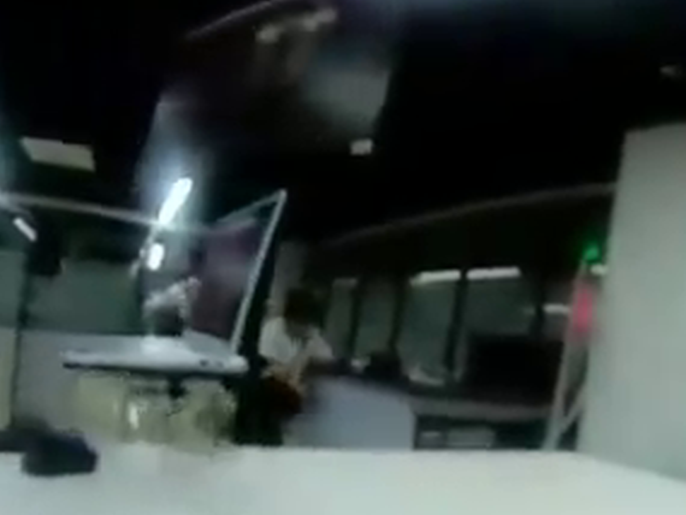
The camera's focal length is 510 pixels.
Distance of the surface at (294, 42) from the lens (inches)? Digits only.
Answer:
32.0
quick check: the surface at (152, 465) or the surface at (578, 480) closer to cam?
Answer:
surface at (152, 465)
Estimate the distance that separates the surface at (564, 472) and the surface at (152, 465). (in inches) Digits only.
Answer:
28.4
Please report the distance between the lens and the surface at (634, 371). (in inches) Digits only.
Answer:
98.3
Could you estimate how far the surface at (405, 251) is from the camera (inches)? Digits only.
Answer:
192.7
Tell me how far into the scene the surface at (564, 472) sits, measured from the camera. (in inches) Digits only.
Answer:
32.3
